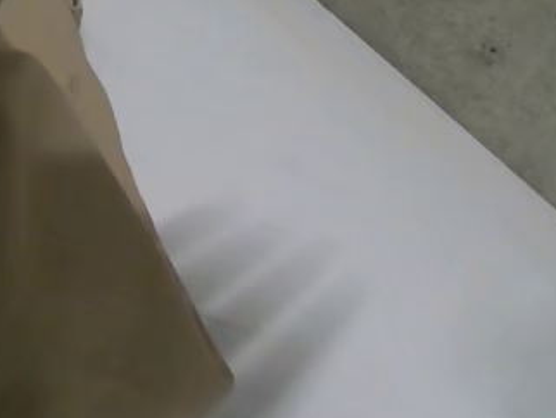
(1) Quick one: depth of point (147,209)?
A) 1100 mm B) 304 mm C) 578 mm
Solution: B)
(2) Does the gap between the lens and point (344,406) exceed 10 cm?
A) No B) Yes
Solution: B)
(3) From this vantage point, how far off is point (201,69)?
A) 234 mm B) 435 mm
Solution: B)
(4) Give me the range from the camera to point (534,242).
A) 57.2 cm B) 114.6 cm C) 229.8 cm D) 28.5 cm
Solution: A)
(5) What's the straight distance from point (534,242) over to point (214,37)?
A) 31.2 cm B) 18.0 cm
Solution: A)
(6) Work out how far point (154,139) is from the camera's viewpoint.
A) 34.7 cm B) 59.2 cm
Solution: A)
